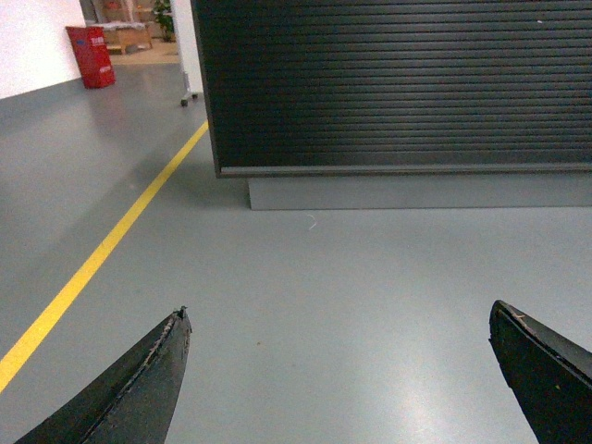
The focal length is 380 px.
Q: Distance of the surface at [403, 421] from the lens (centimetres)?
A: 66.0 centimetres
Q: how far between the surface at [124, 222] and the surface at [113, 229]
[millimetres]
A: 52 millimetres
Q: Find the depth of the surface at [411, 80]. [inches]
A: 41.4 inches
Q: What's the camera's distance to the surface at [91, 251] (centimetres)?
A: 111.1 centimetres
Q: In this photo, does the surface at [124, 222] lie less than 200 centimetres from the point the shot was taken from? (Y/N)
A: Y
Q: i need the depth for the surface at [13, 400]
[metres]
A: 0.706 metres
